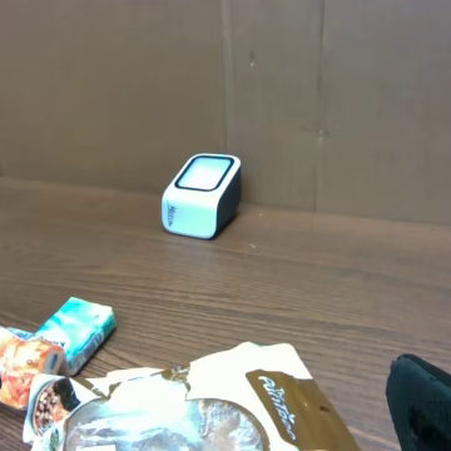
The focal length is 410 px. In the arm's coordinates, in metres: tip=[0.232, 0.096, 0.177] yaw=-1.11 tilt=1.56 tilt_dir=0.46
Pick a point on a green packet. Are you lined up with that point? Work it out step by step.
Green packet: pixel (78, 327)
Where the gripper would land, going straight down: below the image
Offset right in the image ≈ -0.122 m
Offset up in the image ≈ 0.226 m
Image right, in the arm's axes = (cos(yaw), sin(yaw)) = (cos(-1.11), sin(-1.11)) = (0.445, -0.896)
Image up, in the arm's axes = (-sin(yaw), cos(yaw)) = (0.896, 0.445)
Move = offset right × image right + offset up × image up = -0.122 × (0.445, -0.896) + 0.226 × (0.896, 0.445) = (0.148, 0.210) m
Target = tip + move = (0.232, 0.096) + (0.148, 0.210) = (0.380, 0.306) m
Length of the move = √(0.148² + 0.210²) = 0.257 m
Lined up (within 0.02 m)? 0.257 ≥ 0.02, so no
